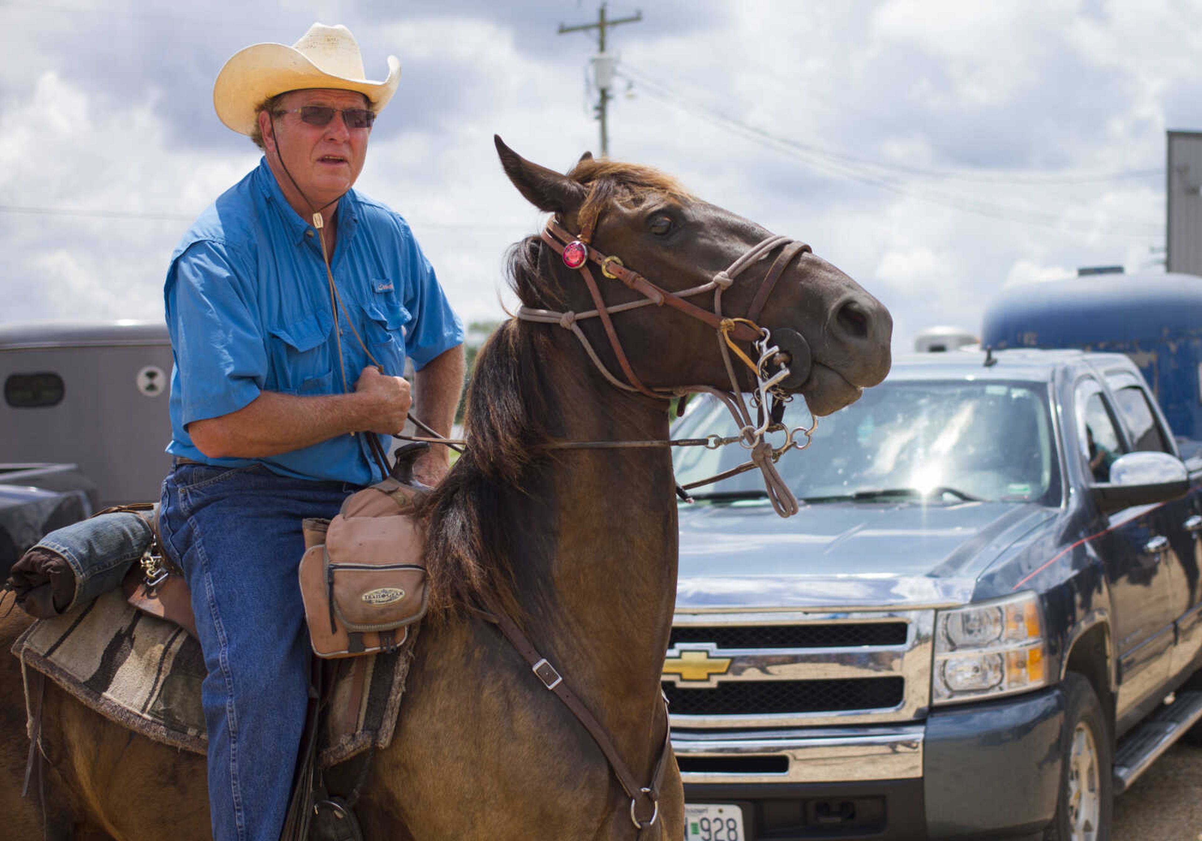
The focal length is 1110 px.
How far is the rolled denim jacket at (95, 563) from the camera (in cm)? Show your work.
Edge pixels: (59, 553), (153, 511)
Physical size ≈ 26.4 cm
Apparent size = √((153 - 59)² + (553 - 511)²) = 103 px
Depth = focal length × physical size / apparent size = 1110 × 26.4 / 103 = 284.5 cm
